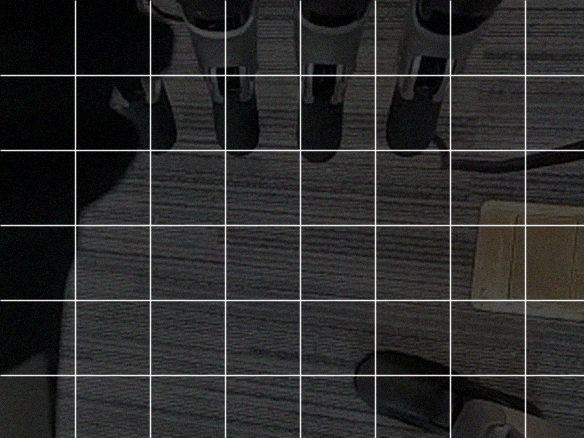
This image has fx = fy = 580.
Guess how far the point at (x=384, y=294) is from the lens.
About 0.602 m

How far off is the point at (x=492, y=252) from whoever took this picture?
About 0.579 m

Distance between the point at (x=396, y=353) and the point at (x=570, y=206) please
About 0.218 m

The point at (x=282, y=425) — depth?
About 0.608 m

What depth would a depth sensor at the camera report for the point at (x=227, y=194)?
About 0.641 m

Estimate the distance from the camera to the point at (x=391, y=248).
About 0.606 m

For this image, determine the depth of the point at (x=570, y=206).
About 0.571 m

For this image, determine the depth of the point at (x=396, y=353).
About 0.584 m

